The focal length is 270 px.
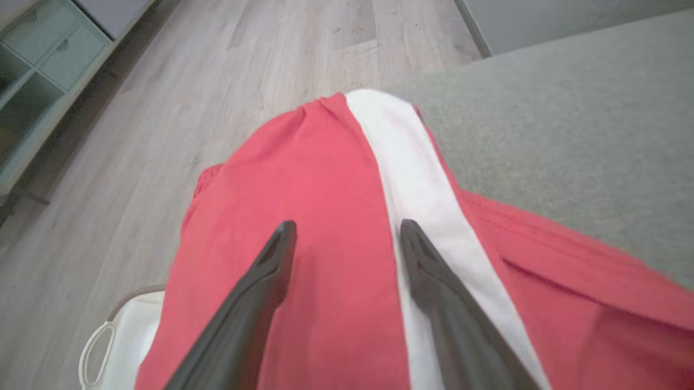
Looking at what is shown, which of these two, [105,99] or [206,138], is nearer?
[206,138]

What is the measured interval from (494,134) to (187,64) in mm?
1644

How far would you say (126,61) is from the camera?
1684mm

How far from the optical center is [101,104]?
4.759 feet

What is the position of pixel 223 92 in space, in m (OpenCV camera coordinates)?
(-0.512, -0.478, 1.084)

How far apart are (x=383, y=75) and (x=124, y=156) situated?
108.5 centimetres

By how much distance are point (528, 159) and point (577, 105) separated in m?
0.052

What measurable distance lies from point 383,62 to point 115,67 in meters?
1.929

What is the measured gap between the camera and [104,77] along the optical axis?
1.670 metres

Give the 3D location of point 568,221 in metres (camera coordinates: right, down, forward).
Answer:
(0.121, 0.008, 0.142)

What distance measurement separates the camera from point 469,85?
0.205 metres

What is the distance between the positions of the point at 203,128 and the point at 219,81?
0.291 metres

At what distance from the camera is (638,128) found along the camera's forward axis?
0.151 metres

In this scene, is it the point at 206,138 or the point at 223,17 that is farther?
the point at 223,17

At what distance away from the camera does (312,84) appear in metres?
0.923

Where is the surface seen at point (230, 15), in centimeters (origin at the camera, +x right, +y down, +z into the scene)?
(-67.9, -111.4, 149.5)

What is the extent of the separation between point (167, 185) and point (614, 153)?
41.77 inches

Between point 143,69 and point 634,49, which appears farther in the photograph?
point 143,69

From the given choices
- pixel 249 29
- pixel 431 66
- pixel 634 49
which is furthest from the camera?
pixel 249 29

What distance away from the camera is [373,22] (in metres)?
1.005

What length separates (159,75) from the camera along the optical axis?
4.547ft

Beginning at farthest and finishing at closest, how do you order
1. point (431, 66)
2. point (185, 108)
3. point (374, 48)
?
point (185, 108) > point (374, 48) > point (431, 66)

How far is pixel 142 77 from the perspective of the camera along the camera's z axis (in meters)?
1.464
